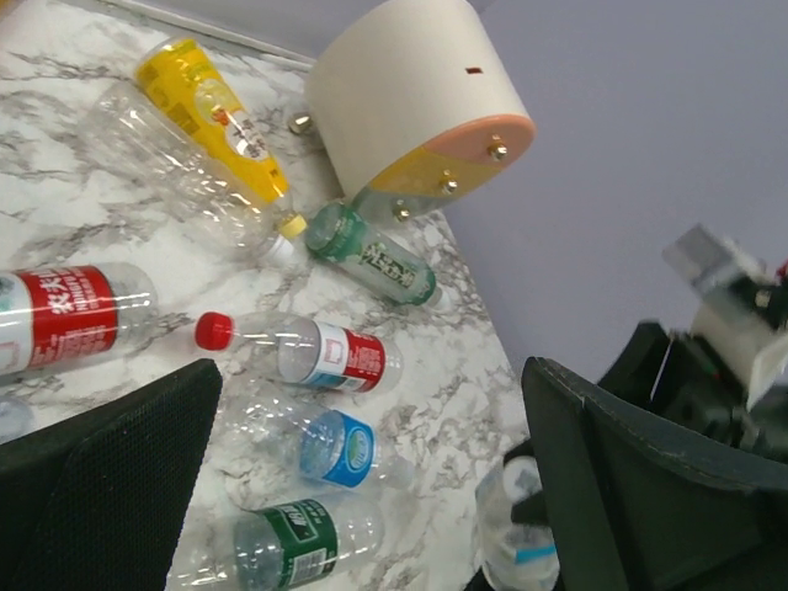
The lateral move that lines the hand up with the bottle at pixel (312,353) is 7 centimetres to the left.
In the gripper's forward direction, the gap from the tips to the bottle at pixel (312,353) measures 20 centimetres.
